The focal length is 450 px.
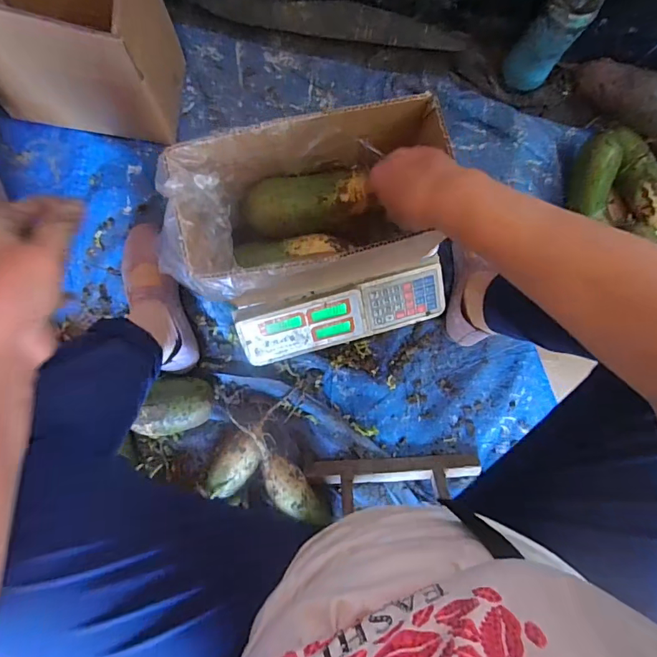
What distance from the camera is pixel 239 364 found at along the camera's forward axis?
74.3 centimetres

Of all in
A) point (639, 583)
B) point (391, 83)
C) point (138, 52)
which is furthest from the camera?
point (391, 83)

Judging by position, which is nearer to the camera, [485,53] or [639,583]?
[639,583]

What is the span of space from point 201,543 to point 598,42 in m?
0.824

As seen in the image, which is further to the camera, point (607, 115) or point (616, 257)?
point (607, 115)

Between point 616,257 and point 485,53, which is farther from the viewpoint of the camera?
point 485,53

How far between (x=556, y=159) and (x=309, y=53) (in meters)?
0.434

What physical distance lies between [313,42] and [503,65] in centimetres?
30.5

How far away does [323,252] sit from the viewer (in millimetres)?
537

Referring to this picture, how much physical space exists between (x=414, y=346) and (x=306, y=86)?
1.525 ft

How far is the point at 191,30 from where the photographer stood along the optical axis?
72.2cm

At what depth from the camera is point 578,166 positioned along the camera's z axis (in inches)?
26.23

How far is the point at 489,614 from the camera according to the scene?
0.240 m

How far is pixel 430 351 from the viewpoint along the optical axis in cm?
73.9

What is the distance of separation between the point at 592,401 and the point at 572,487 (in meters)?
0.076

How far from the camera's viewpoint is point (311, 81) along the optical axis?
0.731m

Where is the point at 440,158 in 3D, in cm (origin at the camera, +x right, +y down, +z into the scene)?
(9.0, -13.8, 35.9)

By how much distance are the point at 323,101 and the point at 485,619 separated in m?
0.729

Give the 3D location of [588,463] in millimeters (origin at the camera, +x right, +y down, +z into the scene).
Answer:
(219, 112, 387)

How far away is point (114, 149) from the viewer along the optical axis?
71.6cm

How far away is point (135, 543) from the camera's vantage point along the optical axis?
36.9 centimetres

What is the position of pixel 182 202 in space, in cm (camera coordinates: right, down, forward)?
(-13.7, -11.9, 42.1)

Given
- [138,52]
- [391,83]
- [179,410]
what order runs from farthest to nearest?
[391,83]
[179,410]
[138,52]
